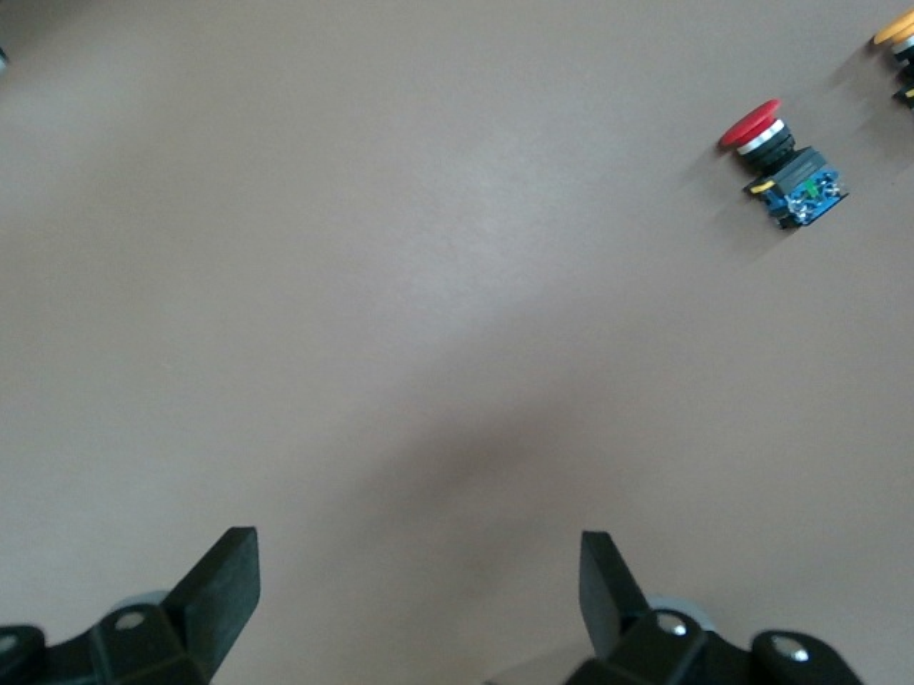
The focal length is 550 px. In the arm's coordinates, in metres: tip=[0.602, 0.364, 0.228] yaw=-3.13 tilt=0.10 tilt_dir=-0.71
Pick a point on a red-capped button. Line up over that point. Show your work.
Red-capped button: at (760, 120)
Spot straight below the gripper: (467, 411)
Offset right in the image ≈ 0.186 m
Offset up in the image ≈ 0.188 m
Image right, in the arm's axes = (cos(yaw), sin(yaw)) = (cos(-3.13), sin(-3.13)) = (-1.000, -0.012)
Image up, in the arm's axes = (-sin(yaw), cos(yaw)) = (0.012, -1.000)
Move = offset right · image right + offset up · image up = 0.186 · (-1.000, -0.012) + 0.188 · (0.012, -1.000) = (-0.184, -0.190) m
New position = tip + move = (0.602, 0.364) + (-0.184, -0.190) = (0.418, 0.174) m
Length of the move = √((-0.184)² + (-0.190)²) = 0.264 m
Lined up before the move (within 0.02 m)? 0.264 ≥ 0.02, so no
